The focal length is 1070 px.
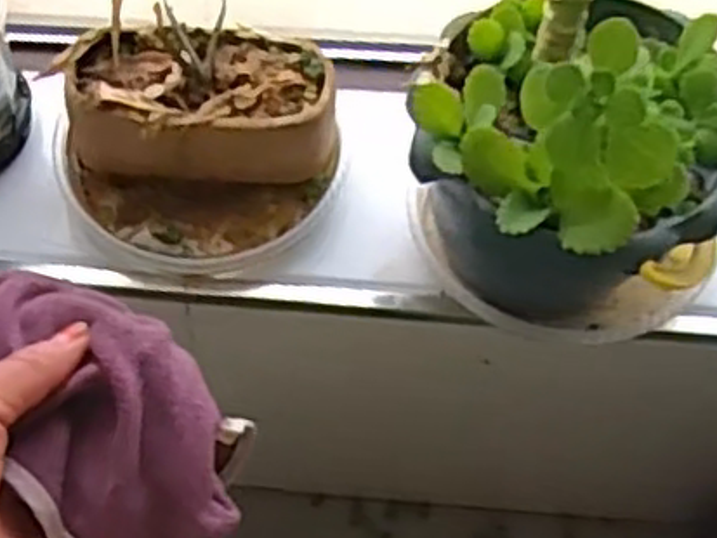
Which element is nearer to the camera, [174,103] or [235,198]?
[174,103]

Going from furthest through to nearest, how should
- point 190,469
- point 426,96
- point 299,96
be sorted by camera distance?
point 299,96 → point 426,96 → point 190,469

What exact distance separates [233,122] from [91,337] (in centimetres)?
20.2

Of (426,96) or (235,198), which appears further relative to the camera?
(235,198)

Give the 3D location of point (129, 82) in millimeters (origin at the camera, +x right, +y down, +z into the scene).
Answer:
(-122, -99, 564)

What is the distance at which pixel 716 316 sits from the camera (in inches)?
23.60

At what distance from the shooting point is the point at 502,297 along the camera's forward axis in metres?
0.58

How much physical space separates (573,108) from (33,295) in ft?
0.74

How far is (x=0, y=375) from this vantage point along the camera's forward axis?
1.138ft

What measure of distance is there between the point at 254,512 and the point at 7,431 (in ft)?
1.62

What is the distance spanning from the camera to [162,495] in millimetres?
360

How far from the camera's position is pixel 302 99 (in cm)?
55.7

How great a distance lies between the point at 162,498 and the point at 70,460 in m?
0.04

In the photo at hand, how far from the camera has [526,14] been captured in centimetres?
52.6

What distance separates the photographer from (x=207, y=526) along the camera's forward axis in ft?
1.21

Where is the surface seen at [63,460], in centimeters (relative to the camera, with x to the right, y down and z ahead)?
(-10.2, 6.6, 35.9)

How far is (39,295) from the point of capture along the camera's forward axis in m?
0.39

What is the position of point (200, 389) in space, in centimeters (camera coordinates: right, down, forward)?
(-5.6, 4.2, 37.1)

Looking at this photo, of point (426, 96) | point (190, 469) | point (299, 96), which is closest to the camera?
point (190, 469)

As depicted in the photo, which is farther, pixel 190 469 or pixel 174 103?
pixel 174 103

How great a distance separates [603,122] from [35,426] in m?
0.25

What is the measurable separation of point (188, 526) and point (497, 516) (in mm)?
490

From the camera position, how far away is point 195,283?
23.03 inches
